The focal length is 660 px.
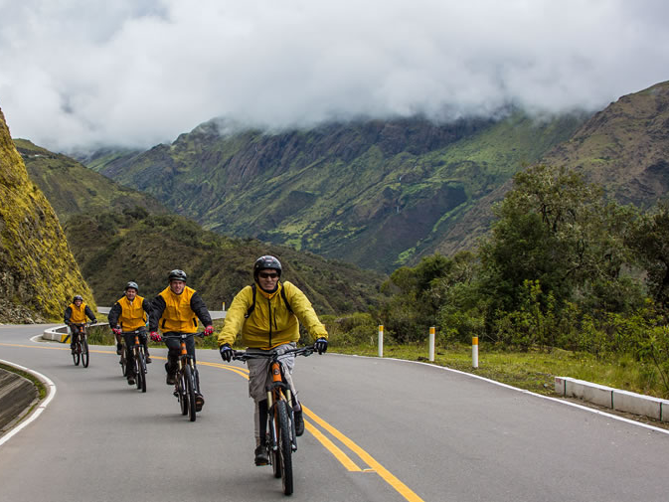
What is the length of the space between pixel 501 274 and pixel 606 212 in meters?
8.45

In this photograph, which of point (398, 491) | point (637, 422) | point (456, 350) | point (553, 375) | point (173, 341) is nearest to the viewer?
point (398, 491)

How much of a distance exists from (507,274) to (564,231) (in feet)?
13.5

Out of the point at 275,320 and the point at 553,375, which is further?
the point at 553,375

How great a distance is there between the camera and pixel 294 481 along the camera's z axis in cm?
589

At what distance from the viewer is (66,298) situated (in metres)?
46.9

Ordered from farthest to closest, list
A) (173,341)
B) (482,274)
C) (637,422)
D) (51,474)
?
(482,274) → (173,341) → (637,422) → (51,474)

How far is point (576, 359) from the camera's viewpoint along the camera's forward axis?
15.7 m

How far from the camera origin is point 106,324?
34.3 metres

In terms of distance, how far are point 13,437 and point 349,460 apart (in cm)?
451

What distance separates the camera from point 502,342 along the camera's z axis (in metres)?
21.1

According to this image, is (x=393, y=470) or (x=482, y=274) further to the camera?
(x=482, y=274)

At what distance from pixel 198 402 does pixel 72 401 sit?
368 centimetres

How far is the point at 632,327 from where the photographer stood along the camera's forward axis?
14580mm

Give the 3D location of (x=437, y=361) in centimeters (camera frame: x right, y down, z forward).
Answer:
(262, 280, 1664)

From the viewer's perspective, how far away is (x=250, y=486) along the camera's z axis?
581cm

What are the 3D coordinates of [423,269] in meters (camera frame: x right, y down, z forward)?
(7.12, 1.50, 52.22)

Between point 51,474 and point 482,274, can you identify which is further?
point 482,274

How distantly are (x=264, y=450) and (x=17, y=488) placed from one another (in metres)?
2.20

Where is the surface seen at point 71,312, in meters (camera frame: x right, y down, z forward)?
(-7.01, 1.64, 17.83)

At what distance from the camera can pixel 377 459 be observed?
257 inches

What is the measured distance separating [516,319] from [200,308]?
14.4m

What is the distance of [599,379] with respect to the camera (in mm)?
11160
